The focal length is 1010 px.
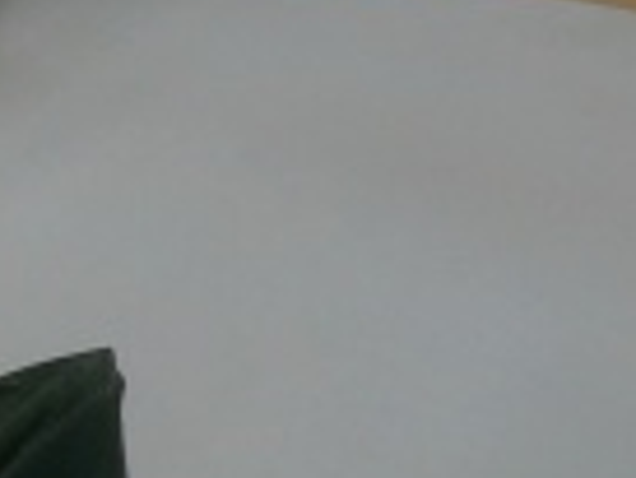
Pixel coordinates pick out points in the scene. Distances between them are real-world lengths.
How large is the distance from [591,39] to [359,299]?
0.179 m

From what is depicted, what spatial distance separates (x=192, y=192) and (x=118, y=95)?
3.09 inches

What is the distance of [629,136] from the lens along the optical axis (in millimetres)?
345

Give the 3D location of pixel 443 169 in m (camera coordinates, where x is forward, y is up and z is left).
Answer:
(0.340, 0.023, -0.043)

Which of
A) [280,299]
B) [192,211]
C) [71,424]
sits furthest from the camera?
[192,211]

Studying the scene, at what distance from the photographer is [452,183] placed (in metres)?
0.333

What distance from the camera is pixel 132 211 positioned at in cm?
33.9

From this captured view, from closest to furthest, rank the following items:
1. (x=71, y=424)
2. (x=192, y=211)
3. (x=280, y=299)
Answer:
(x=71, y=424)
(x=280, y=299)
(x=192, y=211)

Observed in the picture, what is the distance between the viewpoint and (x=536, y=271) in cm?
29.2

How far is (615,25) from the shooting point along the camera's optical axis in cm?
41.3

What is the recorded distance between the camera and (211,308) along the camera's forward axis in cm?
29.6

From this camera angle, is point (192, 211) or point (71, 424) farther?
point (192, 211)

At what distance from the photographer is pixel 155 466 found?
0.249 m

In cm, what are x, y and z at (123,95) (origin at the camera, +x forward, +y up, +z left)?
(40.2, 5.3, 7.2)

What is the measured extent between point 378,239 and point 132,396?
90 mm

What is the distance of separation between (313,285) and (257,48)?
155 mm

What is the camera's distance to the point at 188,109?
0.389 meters

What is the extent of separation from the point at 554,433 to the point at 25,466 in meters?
0.185

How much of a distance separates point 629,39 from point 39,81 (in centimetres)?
23.2

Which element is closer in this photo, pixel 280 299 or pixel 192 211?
pixel 280 299

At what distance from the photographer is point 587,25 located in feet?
1.361

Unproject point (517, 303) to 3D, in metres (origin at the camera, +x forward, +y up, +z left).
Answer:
(0.282, -0.019, -0.057)
